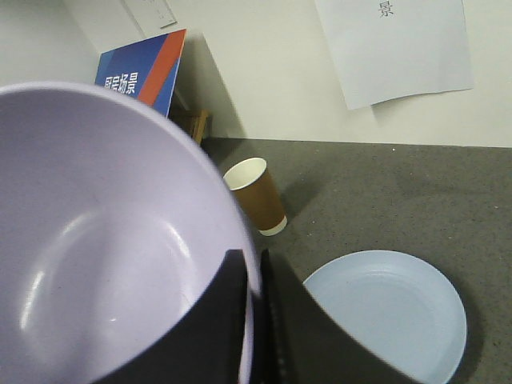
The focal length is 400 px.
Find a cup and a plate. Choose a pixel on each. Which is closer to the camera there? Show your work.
Cup: at (260, 196), depth ≈ 68.5 cm
Plate: at (388, 298), depth ≈ 51.2 cm
Compare the depths: 51.2 < 68.5
Closer: plate
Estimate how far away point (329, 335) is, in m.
0.074
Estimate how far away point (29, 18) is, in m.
1.154
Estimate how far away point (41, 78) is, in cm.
116.7
